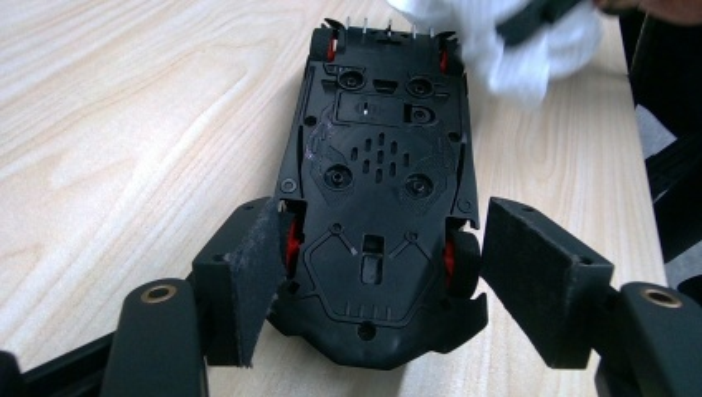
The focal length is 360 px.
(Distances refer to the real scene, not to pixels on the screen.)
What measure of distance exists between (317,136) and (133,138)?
7.8cm

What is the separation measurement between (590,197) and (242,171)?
178 mm

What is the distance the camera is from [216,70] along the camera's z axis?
17.5 centimetres

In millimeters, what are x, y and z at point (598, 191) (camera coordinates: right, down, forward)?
(136, -4, 196)

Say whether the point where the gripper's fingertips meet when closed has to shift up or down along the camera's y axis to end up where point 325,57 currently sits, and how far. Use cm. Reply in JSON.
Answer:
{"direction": "up", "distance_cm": 6.7}

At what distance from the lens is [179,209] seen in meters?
0.13

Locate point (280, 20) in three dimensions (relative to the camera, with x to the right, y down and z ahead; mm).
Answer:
(-41, -105, 210)

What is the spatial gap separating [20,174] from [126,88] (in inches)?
2.11

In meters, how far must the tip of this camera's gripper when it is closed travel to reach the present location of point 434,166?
0.03

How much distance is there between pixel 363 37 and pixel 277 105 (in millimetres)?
51

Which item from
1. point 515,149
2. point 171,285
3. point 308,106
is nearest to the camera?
point 171,285

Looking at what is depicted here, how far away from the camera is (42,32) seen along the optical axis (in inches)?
6.37

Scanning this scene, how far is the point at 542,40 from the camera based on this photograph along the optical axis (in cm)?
13.7

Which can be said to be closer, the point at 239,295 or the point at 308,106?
the point at 239,295

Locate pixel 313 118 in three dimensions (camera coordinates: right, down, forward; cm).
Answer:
(-1.4, -2.9, 13.1)

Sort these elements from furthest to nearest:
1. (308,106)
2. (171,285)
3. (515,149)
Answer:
1. (515,149)
2. (308,106)
3. (171,285)

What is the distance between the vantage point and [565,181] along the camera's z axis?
19.4 centimetres

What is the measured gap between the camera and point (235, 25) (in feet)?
0.65

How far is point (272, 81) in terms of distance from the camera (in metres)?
0.18

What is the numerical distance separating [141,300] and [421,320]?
0.204ft

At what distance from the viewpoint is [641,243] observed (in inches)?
7.13

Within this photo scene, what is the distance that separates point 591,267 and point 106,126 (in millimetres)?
167

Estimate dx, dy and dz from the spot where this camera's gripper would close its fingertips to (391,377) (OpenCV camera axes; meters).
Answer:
(0.004, 0.052, 0.004)

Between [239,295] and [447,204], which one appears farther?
[447,204]

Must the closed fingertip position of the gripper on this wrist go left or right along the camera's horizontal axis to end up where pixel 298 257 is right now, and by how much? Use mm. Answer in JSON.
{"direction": "left", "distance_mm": 24}

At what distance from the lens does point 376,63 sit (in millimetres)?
152

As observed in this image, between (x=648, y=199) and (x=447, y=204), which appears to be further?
(x=648, y=199)
